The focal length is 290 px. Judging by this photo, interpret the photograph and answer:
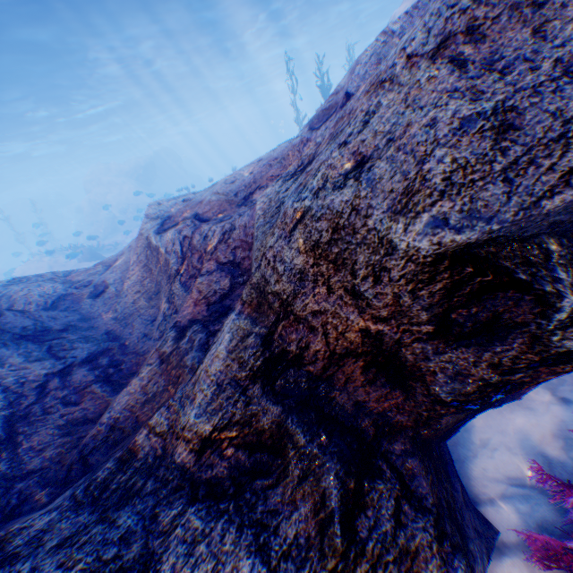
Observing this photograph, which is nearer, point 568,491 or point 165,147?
point 568,491

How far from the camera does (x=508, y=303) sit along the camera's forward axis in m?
1.38

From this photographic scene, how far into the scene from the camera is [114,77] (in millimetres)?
21250

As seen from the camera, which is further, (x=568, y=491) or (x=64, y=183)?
(x=64, y=183)

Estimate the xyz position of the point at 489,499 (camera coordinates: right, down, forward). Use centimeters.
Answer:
(204, 214, 288)

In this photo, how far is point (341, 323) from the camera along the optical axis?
1739 millimetres

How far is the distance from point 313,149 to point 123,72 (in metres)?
26.5

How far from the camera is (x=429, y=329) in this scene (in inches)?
60.9

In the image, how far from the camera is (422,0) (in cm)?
379

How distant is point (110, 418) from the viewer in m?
2.74

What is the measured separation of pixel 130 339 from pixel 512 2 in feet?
16.5

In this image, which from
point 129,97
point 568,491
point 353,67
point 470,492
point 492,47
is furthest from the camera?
point 129,97

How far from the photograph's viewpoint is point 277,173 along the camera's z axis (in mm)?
4328

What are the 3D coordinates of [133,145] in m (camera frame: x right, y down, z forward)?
(-26.91, -24.86, 50.50)

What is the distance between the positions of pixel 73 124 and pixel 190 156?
35984mm

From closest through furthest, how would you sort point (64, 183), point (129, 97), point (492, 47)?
point (492, 47)
point (129, 97)
point (64, 183)

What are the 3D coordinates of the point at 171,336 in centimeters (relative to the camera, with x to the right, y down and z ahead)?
(-127, 55, 316)

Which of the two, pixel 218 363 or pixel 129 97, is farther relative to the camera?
pixel 129 97

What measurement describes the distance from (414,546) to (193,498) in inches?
51.4

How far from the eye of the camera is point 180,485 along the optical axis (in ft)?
6.06

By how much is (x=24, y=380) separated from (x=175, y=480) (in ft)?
9.39

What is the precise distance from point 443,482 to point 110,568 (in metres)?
2.12

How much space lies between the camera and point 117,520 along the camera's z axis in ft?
5.62
